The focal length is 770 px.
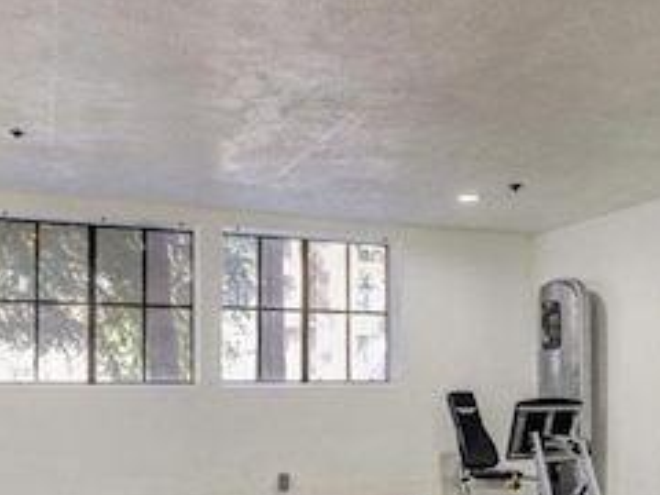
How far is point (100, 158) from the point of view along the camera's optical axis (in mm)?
4373

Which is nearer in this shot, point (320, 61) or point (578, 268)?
point (320, 61)

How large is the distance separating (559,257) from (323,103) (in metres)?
3.50

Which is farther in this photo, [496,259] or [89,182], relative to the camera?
[496,259]

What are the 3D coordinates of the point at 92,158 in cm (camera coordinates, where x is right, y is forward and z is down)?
(-131, 437, -47)

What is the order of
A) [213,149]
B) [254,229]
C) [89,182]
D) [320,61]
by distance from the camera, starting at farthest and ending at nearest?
[254,229], [89,182], [213,149], [320,61]

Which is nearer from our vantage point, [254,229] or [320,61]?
[320,61]

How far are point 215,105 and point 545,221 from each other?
343cm

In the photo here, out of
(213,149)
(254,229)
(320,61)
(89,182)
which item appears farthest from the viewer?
(254,229)

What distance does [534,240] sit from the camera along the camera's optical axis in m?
6.66

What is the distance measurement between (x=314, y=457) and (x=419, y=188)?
7.12 feet

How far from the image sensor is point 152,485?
204 inches

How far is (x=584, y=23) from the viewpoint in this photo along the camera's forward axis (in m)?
2.70

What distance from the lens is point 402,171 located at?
182 inches

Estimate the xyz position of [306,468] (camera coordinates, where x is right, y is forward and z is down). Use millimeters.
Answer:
(-174, 5607, 1684)

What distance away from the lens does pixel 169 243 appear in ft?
18.6

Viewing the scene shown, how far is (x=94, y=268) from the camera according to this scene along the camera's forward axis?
5451 mm

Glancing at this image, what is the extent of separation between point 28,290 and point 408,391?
9.55 ft

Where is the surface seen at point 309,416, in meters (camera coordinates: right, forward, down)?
(-0.15, 5.68, 1.30)

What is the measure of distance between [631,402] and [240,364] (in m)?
2.87

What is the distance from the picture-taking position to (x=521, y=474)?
5.60 metres

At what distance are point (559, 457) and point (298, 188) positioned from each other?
2370 mm

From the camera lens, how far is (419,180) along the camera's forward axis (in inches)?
189
